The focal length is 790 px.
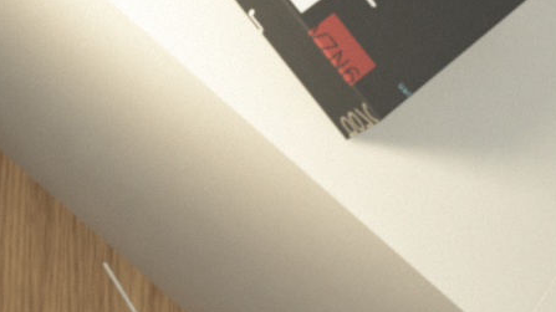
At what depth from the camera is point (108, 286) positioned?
81.3 centimetres

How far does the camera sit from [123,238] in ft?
2.30

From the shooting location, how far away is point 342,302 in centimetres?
37.1

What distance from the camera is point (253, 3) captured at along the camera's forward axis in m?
0.26

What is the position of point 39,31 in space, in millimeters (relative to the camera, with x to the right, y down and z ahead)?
(-107, -56, 347)

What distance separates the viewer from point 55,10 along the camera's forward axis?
0.31 m

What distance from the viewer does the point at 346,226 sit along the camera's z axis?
284 millimetres

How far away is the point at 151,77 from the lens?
29.5 cm

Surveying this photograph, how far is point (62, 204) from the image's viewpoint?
2.670 ft

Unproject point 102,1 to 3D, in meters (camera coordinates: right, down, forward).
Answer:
(-0.060, -0.052, 0.265)

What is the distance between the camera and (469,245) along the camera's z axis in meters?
0.28
